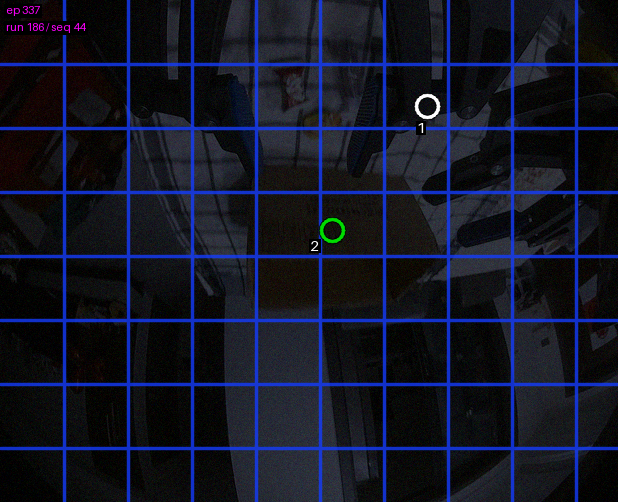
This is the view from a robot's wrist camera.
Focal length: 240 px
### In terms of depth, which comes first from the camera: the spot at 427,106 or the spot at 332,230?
The spot at 427,106.

